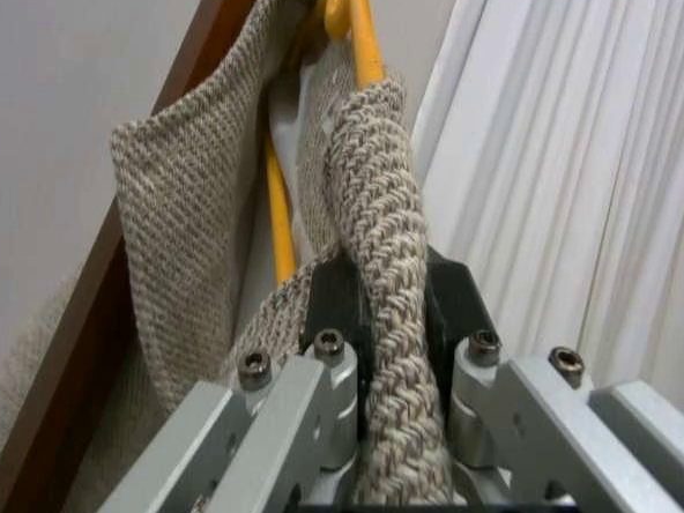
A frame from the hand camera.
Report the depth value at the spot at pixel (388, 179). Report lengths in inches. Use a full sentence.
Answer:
The camera is separated from the spot at pixel (388, 179) by 4.7 inches.
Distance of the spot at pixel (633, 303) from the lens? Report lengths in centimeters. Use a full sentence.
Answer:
The depth of the spot at pixel (633, 303) is 43.7 centimeters.
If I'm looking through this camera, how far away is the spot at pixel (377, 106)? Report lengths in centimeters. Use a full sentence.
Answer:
The distance between the lens and the spot at pixel (377, 106) is 12.9 centimeters.
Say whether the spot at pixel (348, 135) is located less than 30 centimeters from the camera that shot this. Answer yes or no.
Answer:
yes
